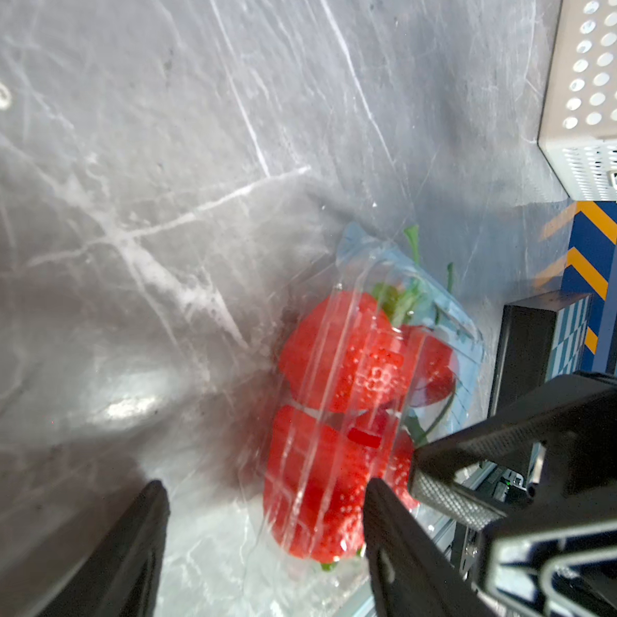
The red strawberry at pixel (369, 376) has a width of four centimetres.
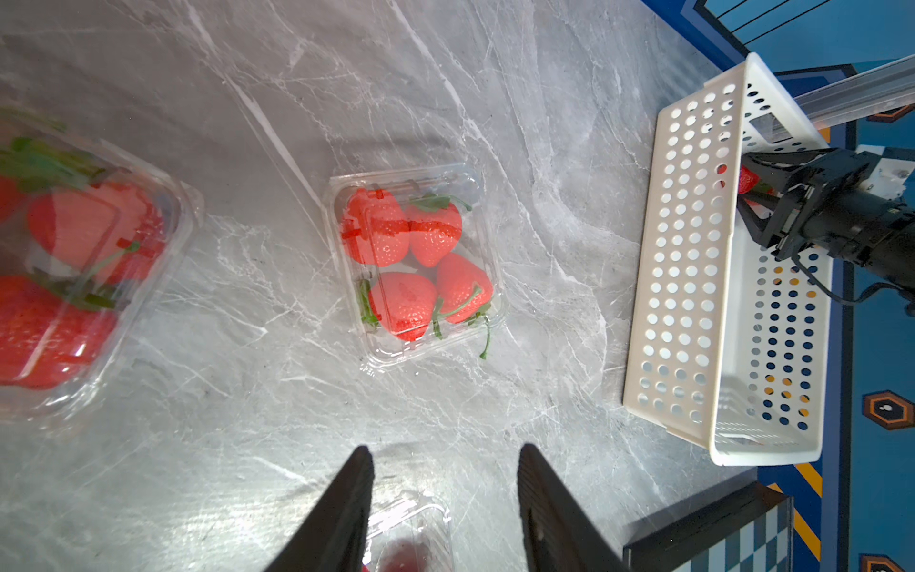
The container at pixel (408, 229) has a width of twelve centimetres.
